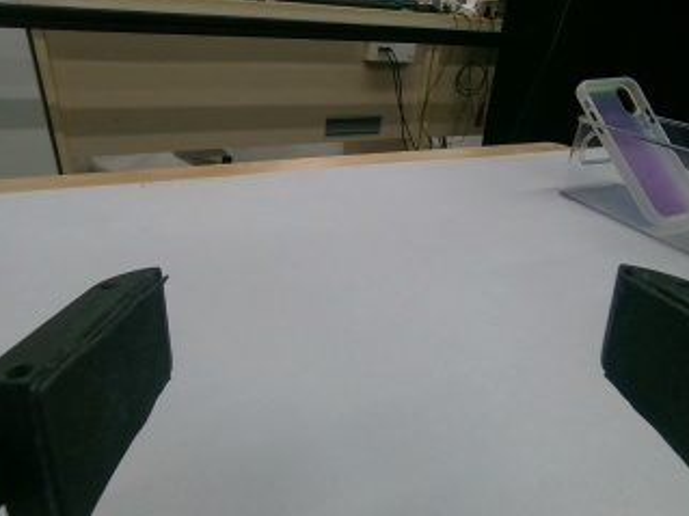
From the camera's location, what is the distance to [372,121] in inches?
65.07

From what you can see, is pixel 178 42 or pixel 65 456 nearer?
pixel 65 456

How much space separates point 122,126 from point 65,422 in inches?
57.17

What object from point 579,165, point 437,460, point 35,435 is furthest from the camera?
point 579,165

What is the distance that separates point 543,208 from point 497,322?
0.200m

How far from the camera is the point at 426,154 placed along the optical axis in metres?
0.599

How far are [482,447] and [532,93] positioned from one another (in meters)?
1.482

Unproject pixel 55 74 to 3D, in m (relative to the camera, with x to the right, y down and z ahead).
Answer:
(-0.751, -0.477, 1.193)

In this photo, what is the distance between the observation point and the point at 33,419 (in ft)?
0.186

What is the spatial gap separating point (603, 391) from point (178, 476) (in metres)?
0.187

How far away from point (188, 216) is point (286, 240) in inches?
3.18

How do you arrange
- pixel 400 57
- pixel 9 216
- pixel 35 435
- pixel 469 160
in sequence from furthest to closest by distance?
pixel 400 57 → pixel 469 160 → pixel 9 216 → pixel 35 435

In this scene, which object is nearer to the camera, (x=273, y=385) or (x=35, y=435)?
(x=35, y=435)

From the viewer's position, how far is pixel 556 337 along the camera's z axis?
252mm

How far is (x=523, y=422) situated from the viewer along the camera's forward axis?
199 millimetres

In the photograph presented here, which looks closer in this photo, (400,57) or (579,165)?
(579,165)

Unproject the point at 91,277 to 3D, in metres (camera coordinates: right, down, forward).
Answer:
(-0.146, 0.011, 0.267)

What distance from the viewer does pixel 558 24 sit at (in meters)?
1.326

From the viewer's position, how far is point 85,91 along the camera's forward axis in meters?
1.243

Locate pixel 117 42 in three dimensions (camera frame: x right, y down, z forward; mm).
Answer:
(-598, -570, 1215)

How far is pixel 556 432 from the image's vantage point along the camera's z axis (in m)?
0.195

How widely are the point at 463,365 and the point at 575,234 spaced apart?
207mm

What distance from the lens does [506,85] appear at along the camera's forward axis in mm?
1472
